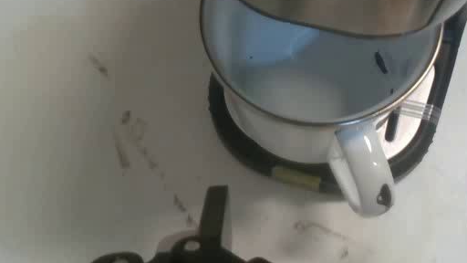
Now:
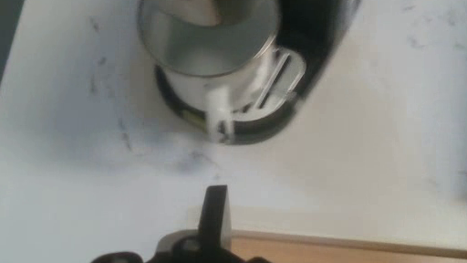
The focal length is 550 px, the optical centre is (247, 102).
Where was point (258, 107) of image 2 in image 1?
[385, 139]
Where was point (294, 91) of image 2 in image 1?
[429, 105]
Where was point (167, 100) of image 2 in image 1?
[241, 156]
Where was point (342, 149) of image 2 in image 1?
out of view
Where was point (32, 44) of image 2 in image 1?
[16, 114]
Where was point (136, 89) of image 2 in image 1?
[187, 148]
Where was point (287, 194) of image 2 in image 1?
[457, 257]
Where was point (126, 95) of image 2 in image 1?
[175, 160]
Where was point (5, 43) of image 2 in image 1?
out of view
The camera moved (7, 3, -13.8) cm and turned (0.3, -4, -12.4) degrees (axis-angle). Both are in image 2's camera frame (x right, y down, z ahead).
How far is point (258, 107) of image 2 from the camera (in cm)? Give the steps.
In image 1: (385, 139)
Lens distortion: small
Without the rotation = (385, 139) rotated by (-0.3, 4, 12.4) degrees = (415, 176)
Shift in x = 415 - 258 = 157 px
Pixels from centre = 415 - 247 = 168 px
Depth = (focal length × move right - pixels from centre × move ahead) / shift = (550 × 7 - 168 × (-13.8)) / 157 = (3850 - (-2318.4)) / 157 = 6168.4 / 157 = 39.3 cm
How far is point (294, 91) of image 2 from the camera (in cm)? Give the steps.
In image 1: (429, 105)
Lens distortion: small
Without the rotation = (429, 105) rotated by (-0.3, 4, 12.4) degrees = (467, 152)
Shift in x = 467 - 294 = 173 px
Pixels from centre = 467 - 247 = 220 px
Depth = (focal length × move right - pixels from centre × move ahead) / shift = (550 × 7 - 220 × (-13.8)) / 173 = (3850 - (-3036)) / 173 = 6886 / 173 = 39.8 cm
